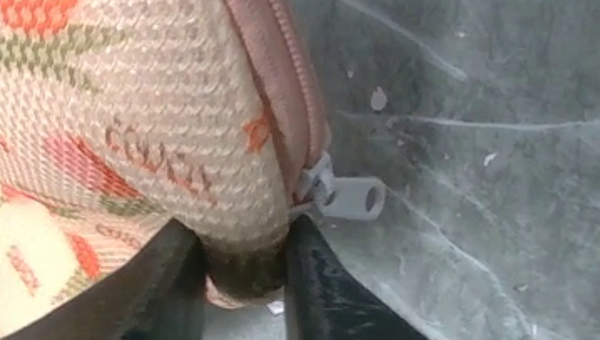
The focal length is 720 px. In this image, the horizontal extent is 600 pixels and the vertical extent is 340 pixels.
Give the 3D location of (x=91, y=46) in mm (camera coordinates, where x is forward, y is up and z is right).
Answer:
(115, 20, -34)

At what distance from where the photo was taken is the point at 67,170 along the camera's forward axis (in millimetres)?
136

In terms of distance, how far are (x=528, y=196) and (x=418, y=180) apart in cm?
3.8

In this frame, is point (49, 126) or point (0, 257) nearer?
point (49, 126)

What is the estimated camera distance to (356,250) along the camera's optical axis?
270mm

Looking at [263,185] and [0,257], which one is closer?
[263,185]

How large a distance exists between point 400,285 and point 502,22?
10.0 cm

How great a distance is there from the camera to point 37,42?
0.118 metres

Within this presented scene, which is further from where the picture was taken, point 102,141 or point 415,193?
point 415,193

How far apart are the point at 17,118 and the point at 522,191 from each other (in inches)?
6.91

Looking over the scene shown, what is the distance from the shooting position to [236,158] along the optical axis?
124 millimetres

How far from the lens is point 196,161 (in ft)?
0.409

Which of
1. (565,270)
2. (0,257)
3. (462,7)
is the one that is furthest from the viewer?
(462,7)

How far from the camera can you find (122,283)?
0.330 feet

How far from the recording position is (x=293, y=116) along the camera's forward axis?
12.9 centimetres

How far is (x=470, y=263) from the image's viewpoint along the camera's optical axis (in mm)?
254

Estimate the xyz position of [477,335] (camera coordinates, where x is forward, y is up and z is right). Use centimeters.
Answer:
(25.2, -5.7, 6.0)

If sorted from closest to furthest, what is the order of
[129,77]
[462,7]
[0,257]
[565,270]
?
1. [129,77]
2. [0,257]
3. [565,270]
4. [462,7]

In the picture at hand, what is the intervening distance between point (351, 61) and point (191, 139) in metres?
0.163

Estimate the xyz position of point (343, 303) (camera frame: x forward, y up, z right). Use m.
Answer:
(0.095, -0.017, 0.006)

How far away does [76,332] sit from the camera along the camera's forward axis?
3.27 inches

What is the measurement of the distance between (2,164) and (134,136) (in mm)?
35
